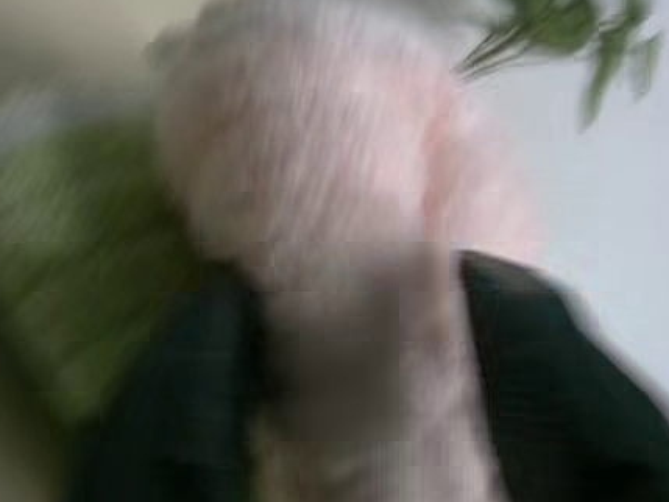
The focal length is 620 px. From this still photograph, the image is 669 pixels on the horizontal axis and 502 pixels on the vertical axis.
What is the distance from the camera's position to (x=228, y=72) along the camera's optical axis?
0.09 m

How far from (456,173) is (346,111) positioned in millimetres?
30

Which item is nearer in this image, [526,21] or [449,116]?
[449,116]

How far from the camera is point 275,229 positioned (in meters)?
0.09

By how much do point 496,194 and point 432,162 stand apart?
2.1 cm

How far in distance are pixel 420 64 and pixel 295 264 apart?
1.59 inches

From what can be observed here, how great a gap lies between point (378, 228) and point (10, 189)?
0.211 ft

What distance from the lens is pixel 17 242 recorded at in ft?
0.33

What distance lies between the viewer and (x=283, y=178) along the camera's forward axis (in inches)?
3.45

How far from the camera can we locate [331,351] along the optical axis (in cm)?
9.2

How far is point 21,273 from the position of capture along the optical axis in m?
0.10

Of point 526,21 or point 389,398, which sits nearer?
point 389,398

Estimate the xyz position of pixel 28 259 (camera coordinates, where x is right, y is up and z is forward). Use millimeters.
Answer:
(-51, -1, 100)

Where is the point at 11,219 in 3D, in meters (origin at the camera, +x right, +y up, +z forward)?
(-0.055, 0.005, 0.101)

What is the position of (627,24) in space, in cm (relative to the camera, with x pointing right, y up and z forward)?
(24.1, 18.7, 50.4)

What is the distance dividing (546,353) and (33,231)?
8.2cm

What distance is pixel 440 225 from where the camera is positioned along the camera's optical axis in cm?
11.0

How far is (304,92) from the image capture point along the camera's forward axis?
0.09 metres

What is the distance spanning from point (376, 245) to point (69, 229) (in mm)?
51

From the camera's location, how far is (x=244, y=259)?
91 mm

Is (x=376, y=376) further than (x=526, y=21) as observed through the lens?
No
